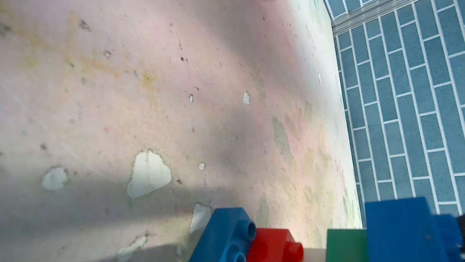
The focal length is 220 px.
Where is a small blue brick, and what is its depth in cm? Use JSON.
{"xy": [224, 243], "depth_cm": 9.6}
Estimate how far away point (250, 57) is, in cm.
17.9
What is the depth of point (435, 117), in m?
0.566
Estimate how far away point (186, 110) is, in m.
0.112
